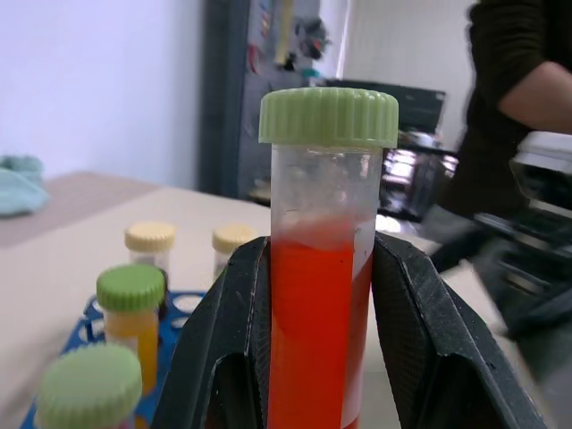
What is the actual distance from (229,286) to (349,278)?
0.096ft

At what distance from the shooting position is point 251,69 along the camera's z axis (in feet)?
3.69

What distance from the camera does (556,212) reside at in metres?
0.18

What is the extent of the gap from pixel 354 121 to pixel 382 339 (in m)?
0.05

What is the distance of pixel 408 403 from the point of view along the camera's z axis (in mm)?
65

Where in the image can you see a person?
(523, 106)

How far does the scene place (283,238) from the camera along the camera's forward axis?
0.282 feet

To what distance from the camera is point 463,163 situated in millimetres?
815

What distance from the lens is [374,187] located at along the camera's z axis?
0.09 metres

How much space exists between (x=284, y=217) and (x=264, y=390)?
0.124 feet

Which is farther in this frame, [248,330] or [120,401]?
[120,401]

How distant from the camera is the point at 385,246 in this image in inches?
3.37

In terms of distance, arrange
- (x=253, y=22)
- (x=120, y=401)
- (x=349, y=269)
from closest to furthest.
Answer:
(x=349, y=269) < (x=120, y=401) < (x=253, y=22)

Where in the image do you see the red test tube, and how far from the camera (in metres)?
(313, 294), 0.084 metres

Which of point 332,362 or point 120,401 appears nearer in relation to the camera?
point 332,362

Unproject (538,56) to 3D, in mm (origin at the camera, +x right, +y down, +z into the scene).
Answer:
(373, -240, 511)

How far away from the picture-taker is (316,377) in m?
0.09

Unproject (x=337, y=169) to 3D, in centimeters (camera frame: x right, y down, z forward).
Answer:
(1.2, -1.1, 7.9)

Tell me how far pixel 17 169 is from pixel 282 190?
27.88 inches
